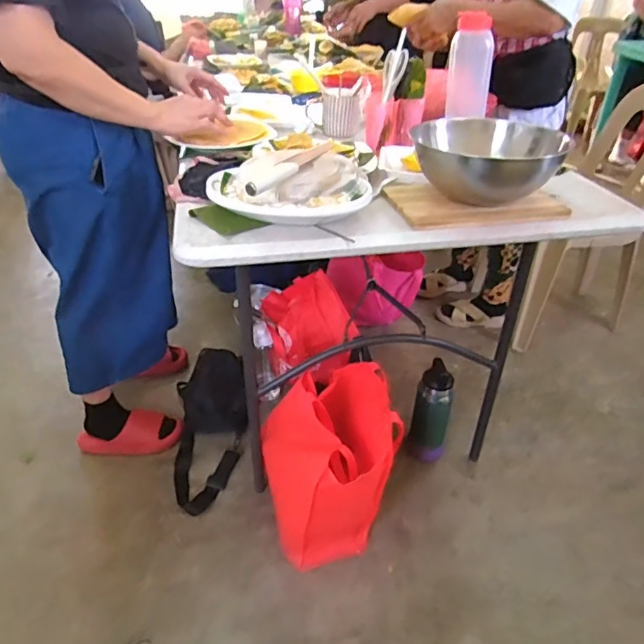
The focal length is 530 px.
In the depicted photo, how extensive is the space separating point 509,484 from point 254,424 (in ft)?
2.183

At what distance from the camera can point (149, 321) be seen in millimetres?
1366

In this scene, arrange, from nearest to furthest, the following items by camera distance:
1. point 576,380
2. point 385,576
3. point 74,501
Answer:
point 385,576 → point 74,501 → point 576,380

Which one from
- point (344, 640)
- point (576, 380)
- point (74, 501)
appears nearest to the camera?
point (344, 640)

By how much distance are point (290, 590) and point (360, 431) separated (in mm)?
375

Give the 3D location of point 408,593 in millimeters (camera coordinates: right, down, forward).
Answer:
(185, 581, 1126)

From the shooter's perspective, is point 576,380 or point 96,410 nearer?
point 96,410

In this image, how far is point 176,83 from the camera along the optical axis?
1.233m

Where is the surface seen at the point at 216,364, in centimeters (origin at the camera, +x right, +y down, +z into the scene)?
(-31.3, 12.7, 156.5)

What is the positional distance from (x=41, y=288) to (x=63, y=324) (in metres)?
0.940

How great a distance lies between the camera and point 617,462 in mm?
1446

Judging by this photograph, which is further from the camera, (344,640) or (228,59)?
(228,59)

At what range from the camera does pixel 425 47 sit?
1568 millimetres

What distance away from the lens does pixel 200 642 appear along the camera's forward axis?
1.039m

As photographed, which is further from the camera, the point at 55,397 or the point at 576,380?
the point at 576,380

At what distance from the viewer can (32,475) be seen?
4.498ft

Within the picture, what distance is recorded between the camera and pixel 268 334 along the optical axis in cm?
148.0

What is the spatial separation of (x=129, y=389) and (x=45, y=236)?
627 millimetres

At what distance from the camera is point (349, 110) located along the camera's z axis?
1.253 m

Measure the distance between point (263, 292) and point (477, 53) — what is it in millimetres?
1046

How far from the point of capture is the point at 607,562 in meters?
1.289

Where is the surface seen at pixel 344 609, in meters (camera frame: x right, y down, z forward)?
(0.045, 0.589, 1.076)

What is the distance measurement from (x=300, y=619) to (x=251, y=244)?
2.574 ft
